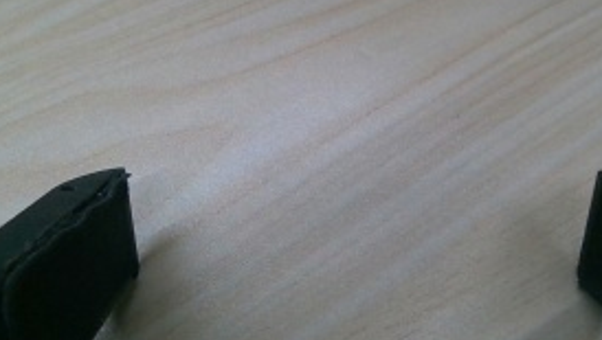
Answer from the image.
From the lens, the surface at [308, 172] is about 0.107 m away.
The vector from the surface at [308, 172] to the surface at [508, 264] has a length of 0.046 m.
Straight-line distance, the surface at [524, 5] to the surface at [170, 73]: 0.096 m.
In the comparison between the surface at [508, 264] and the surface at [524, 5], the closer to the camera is the surface at [508, 264].
